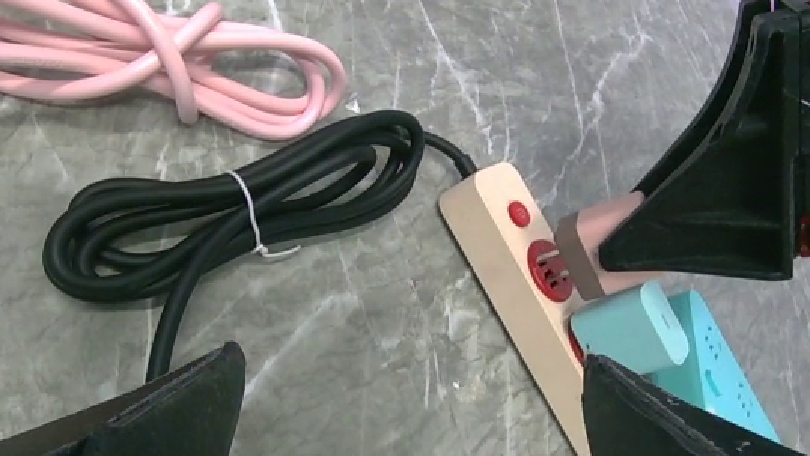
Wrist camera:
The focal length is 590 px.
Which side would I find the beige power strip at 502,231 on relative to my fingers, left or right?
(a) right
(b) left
a
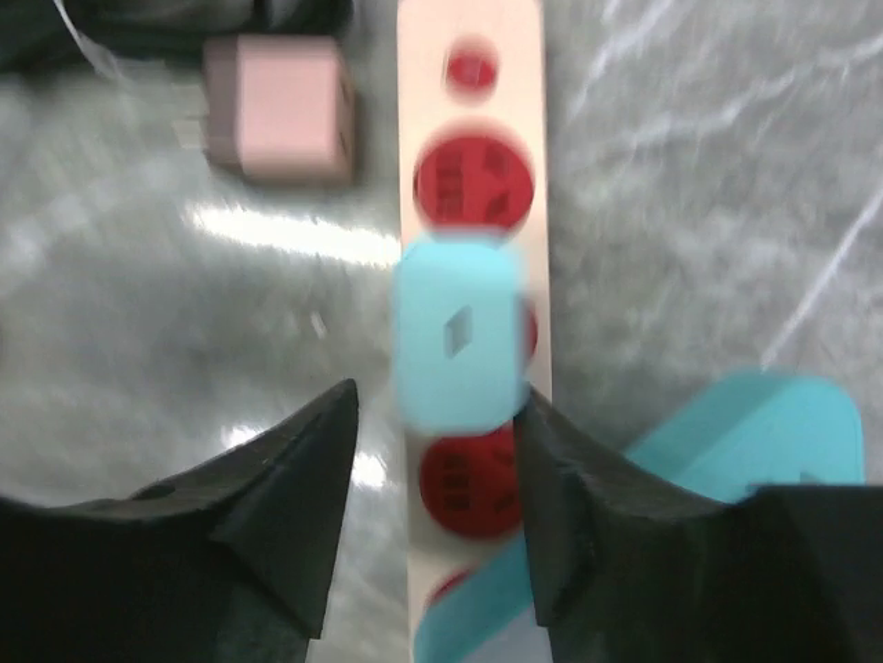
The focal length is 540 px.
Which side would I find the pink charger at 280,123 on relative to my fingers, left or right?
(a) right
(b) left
b
